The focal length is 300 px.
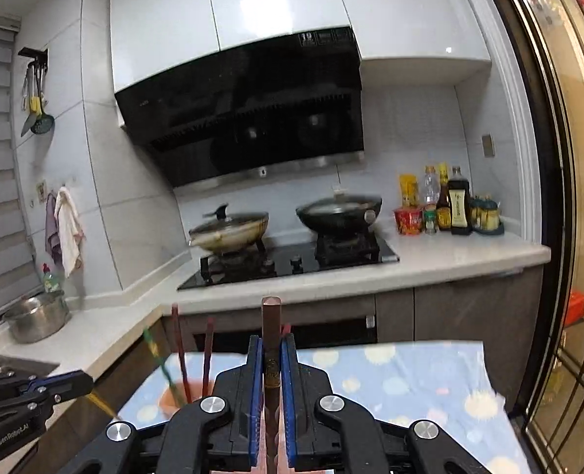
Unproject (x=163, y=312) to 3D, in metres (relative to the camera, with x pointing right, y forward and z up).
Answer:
(-0.414, 0.896, -0.237)

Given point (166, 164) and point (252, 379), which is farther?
point (166, 164)

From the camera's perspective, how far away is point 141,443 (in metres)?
0.057

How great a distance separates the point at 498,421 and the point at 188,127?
48.34 inches

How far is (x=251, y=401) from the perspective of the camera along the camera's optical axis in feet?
0.247

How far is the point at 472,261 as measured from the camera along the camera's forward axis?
0.791m

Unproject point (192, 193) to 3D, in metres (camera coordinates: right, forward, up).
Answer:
(-0.476, 1.411, 0.218)

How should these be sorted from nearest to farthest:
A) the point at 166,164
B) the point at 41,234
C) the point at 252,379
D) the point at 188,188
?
1. the point at 252,379
2. the point at 41,234
3. the point at 166,164
4. the point at 188,188

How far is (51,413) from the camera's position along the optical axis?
0.117 meters

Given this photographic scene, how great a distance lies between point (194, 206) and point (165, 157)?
29.7 cm

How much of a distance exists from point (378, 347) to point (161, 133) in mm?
1033

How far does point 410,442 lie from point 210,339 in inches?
12.18

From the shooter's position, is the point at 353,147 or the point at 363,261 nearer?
the point at 363,261

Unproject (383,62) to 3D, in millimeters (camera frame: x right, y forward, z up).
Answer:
(324, 899, 614)

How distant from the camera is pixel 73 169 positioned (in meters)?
0.843

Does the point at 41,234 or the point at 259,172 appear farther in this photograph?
the point at 259,172

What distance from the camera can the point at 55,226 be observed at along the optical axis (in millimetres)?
842

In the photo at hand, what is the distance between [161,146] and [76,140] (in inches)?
15.54

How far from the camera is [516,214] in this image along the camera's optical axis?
91.0 cm

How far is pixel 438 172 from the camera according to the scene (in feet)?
3.941

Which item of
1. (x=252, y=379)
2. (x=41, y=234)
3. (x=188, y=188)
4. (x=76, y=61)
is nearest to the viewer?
(x=252, y=379)

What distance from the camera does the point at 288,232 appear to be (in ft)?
4.629

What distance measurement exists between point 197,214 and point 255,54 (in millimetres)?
825
